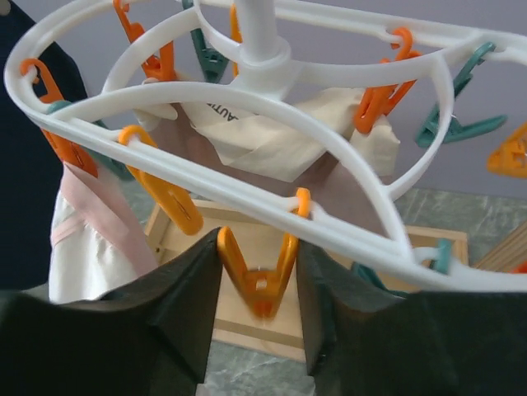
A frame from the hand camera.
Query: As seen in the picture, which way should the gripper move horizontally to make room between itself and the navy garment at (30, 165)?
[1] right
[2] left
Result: 1
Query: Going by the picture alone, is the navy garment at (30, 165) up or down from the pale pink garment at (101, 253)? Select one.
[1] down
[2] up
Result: 2
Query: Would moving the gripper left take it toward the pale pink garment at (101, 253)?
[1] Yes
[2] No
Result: 1
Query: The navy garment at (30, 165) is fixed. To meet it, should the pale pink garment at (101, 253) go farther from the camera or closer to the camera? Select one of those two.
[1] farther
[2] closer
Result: 1
